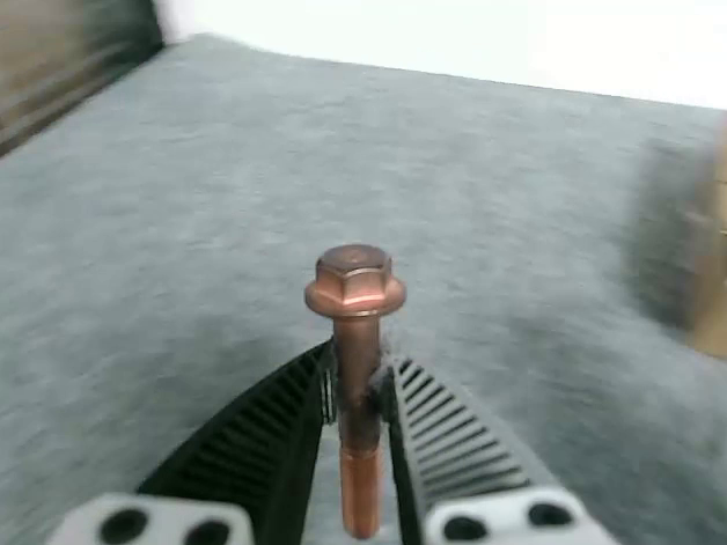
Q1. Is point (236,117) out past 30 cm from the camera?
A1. Yep.

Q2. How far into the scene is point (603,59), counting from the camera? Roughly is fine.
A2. 42 cm or so.

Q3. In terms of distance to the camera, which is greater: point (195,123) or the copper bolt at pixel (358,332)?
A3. Point (195,123) is the more distant one.

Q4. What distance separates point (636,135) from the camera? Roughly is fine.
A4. 39 cm from the camera.

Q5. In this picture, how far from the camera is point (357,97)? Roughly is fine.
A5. About 45 cm from the camera.

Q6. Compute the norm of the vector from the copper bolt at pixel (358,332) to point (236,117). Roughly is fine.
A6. My estimate is 38 cm.

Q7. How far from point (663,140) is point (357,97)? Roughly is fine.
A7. 24 cm

